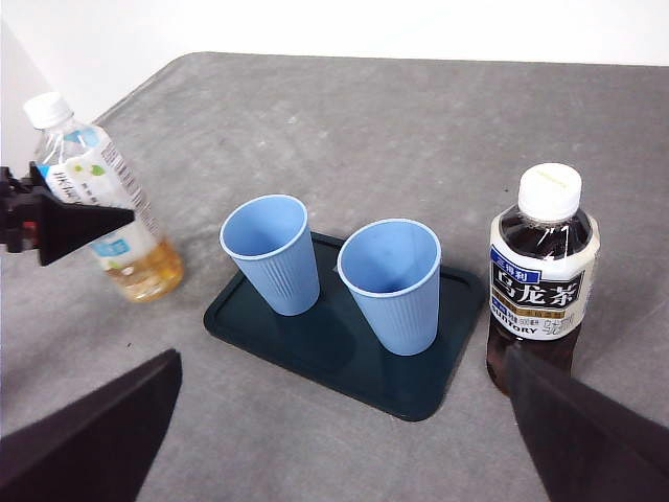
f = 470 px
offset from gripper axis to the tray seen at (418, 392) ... 6.4 centimetres to the right and 18.6 centimetres down
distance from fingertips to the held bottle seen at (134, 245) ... 40.4 centimetres
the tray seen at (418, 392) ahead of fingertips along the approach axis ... 22.5 centimetres
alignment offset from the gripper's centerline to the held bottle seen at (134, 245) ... 20.7 centimetres to the left and 9.4 centimetres down
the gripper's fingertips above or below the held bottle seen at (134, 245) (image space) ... below
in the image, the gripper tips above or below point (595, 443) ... above
